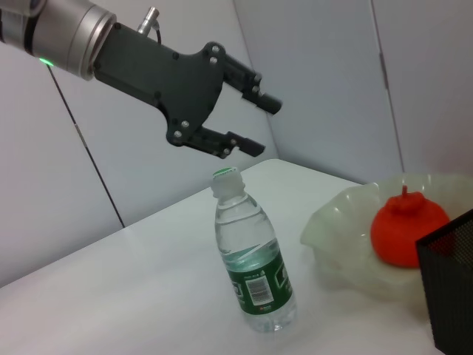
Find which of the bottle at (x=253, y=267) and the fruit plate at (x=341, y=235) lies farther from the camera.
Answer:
The more distant is the fruit plate.
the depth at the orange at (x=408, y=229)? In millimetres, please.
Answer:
Roughly 483 millimetres from the viewpoint.
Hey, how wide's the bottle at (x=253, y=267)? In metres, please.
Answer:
I'd say 0.059 metres.
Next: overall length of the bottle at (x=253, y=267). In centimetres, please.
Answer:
About 18.0 centimetres.
